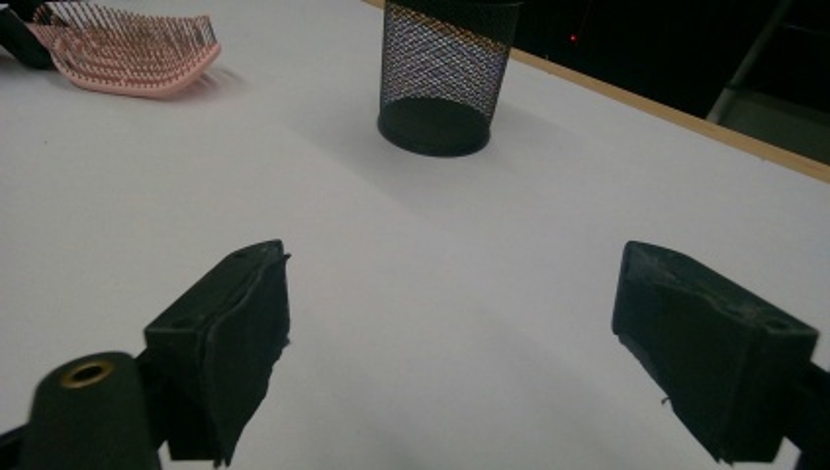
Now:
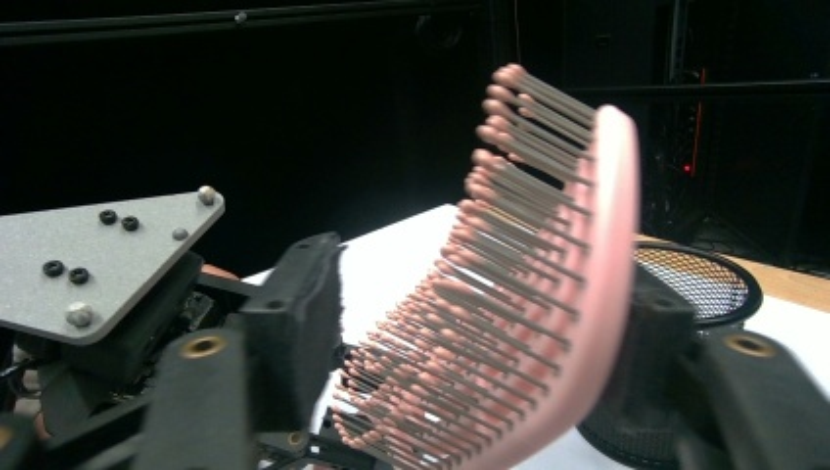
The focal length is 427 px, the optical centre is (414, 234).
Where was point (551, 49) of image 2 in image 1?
out of view
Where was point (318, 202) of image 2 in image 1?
out of view
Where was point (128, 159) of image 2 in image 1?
out of view
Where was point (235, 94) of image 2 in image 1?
out of view
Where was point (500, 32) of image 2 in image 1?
out of view
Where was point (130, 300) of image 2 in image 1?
out of view
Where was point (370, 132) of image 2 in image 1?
out of view
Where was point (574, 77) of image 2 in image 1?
out of view
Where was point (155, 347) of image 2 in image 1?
out of view
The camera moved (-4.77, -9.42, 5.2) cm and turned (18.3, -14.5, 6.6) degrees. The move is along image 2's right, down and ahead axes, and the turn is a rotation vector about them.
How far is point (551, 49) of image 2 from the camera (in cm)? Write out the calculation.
In image 1: out of view, so can't triangulate
Estimated depth ≈ 138.7 cm
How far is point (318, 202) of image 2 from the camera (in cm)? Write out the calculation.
In image 1: out of view, so can't triangulate
Estimated depth ≈ 126.5 cm
